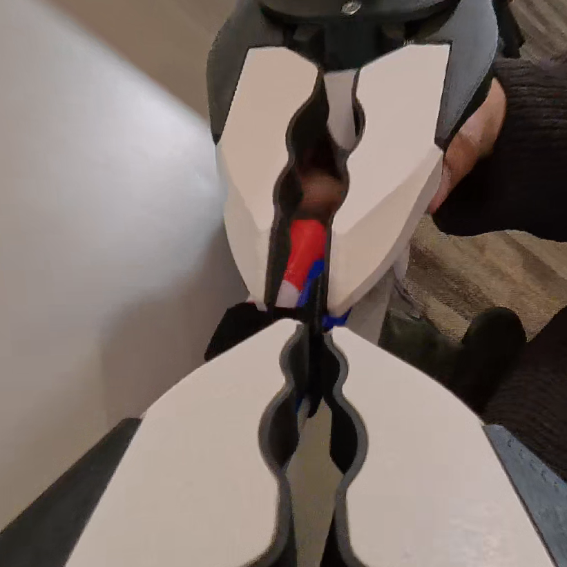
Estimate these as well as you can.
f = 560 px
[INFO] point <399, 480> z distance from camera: 7.9cm
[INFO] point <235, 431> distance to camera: 9.1cm
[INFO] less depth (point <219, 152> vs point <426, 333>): Point <219, 152>
